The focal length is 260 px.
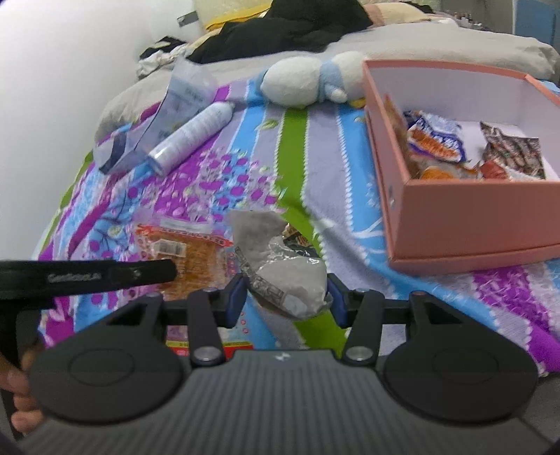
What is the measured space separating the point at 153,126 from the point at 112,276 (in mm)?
411

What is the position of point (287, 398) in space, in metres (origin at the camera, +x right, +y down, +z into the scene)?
(0.001, 0.036, 0.042)

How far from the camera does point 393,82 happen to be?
361 mm

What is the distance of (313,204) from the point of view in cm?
31.0

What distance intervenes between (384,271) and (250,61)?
2.296ft

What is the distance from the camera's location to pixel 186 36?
1633mm

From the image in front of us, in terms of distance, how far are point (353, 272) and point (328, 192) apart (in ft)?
0.400

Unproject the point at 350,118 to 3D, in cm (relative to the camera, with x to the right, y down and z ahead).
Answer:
(12.3, -18.0, 44.3)

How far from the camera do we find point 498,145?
0.266 meters

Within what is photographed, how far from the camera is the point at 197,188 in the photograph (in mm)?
388

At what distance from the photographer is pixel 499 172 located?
233 mm

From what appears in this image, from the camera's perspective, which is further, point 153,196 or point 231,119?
point 231,119

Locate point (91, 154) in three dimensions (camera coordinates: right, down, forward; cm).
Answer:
(-62.2, -20.1, 65.5)

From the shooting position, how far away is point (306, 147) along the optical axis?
1.345ft

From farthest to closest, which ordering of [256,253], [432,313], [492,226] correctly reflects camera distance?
[492,226], [256,253], [432,313]

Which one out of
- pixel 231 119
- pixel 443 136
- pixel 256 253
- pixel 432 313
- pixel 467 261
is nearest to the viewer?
pixel 432 313

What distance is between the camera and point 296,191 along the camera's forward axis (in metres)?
0.328

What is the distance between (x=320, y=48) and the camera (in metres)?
0.643

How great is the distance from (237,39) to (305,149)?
552 mm

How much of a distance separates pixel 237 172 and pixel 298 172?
4.16 inches

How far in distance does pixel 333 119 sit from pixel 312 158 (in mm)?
130

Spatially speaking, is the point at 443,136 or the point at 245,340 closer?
the point at 245,340
